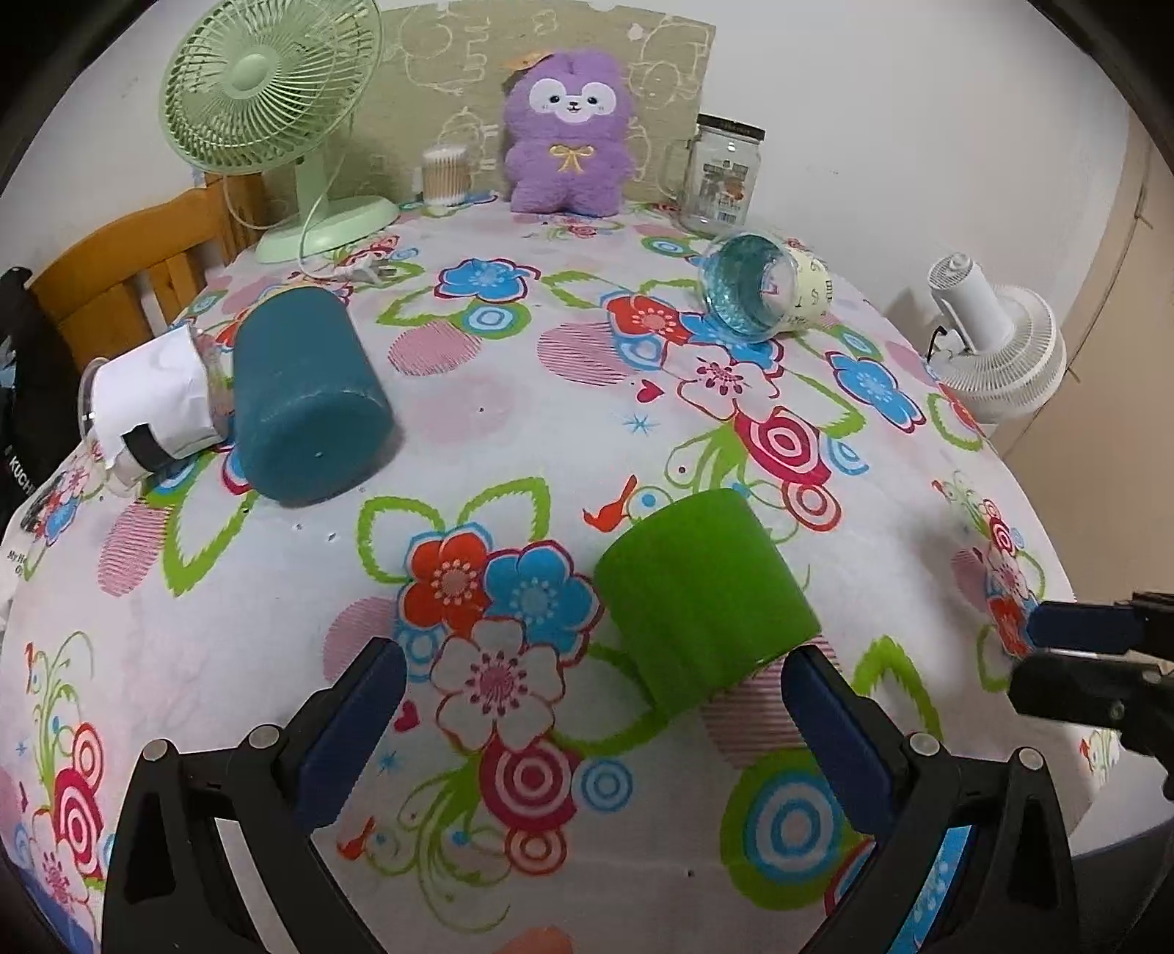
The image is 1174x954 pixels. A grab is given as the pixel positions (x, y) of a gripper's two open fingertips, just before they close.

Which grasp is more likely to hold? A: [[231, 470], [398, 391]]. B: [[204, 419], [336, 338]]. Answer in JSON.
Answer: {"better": "A", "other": "finger_hits_object"}

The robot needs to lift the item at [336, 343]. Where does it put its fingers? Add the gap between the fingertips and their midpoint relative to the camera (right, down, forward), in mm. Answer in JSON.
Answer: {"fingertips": [[222, 430], [388, 355]], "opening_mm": 86, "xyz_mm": [-127, -54, 164]}

